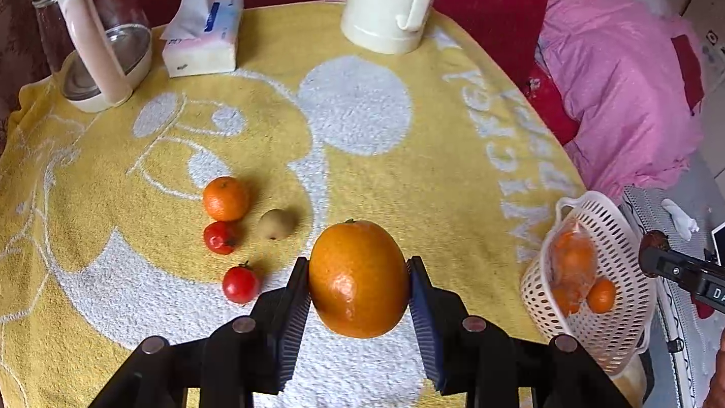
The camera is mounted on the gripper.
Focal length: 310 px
Depth comparison of the small brown fruit at (x=275, y=225) and the big orange at (x=357, y=271): the farther is the small brown fruit.
The white basket has a depth from the camera of 10.3 inches.
The physical width of the big orange at (x=357, y=271) comes out to 1.4 inches.
